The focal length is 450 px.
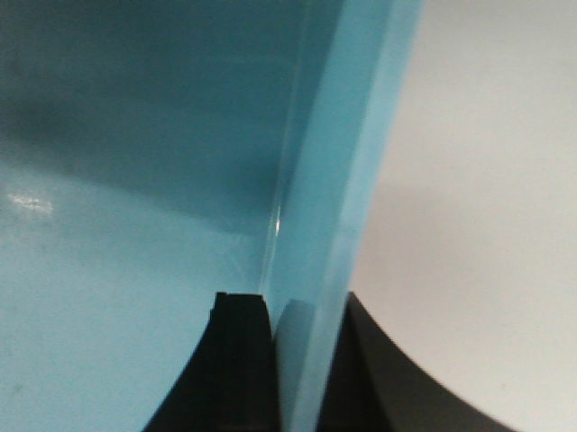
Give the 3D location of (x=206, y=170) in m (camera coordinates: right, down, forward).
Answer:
(-0.030, -0.011, 0.165)

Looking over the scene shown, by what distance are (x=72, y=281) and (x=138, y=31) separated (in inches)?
3.75

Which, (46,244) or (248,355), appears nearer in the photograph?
(248,355)

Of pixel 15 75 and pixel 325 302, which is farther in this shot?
pixel 15 75

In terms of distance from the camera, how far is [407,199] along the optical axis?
0.567 feet

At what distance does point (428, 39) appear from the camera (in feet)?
0.543

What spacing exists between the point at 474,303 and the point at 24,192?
17.6cm

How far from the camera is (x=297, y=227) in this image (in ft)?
0.451

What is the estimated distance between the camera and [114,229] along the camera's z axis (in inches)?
6.58

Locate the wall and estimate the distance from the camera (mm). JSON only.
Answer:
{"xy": [343, 162], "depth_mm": 95}

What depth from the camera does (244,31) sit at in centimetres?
15.6

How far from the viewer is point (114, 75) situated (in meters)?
0.157

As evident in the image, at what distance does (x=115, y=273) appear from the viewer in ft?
0.560

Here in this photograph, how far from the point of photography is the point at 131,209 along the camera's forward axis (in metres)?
0.166

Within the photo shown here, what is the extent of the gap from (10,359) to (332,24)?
0.566 feet

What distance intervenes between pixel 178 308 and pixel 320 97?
97 mm

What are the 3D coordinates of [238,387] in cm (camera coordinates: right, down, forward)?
(-0.8, 3.2, 7.6)

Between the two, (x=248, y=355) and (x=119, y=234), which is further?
(x=119, y=234)
